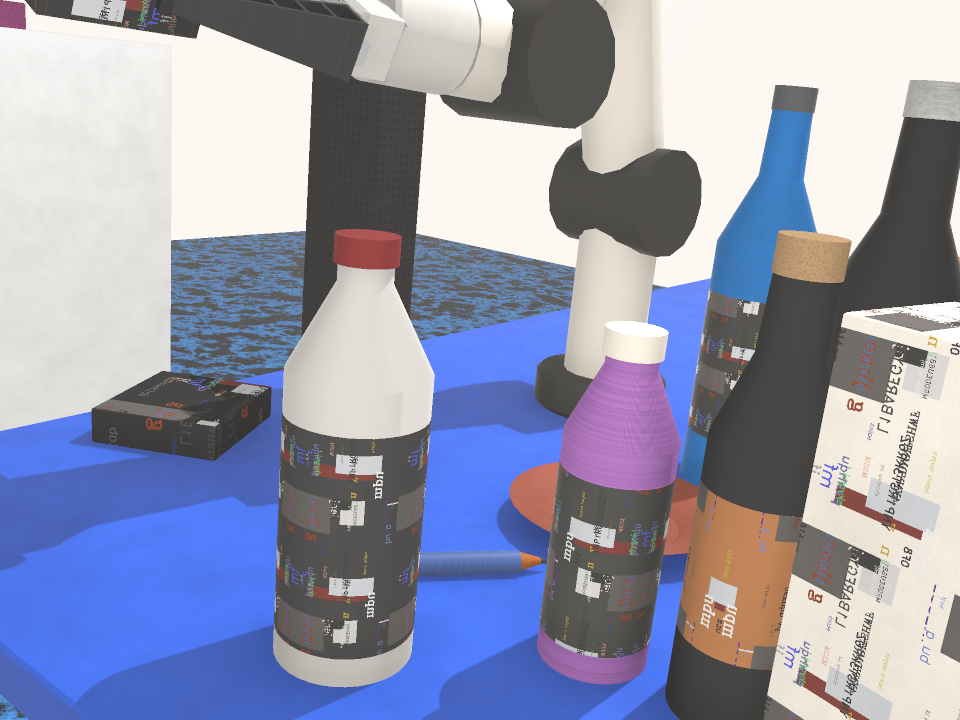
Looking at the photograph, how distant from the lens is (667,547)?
2.000ft

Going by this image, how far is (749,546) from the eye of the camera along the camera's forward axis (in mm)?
415

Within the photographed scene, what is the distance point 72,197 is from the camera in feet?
5.54

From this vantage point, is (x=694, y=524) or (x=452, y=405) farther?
(x=452, y=405)

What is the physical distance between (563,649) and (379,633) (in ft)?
0.31

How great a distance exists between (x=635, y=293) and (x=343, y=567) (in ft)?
1.60

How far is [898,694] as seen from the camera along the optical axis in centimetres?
31.9

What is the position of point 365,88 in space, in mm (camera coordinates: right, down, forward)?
(-218, -517, 1821)

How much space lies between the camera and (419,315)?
14.001ft

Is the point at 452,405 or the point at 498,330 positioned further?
the point at 498,330

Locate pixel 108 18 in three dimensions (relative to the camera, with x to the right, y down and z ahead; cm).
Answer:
(-19.3, -17.8, 49.7)

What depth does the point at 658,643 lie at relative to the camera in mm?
516

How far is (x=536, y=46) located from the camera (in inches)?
25.27

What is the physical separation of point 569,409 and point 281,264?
443.2 cm

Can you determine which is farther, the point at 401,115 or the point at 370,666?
the point at 401,115

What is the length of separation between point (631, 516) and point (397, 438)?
0.12 meters

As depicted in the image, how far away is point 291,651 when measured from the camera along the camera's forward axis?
1.498ft
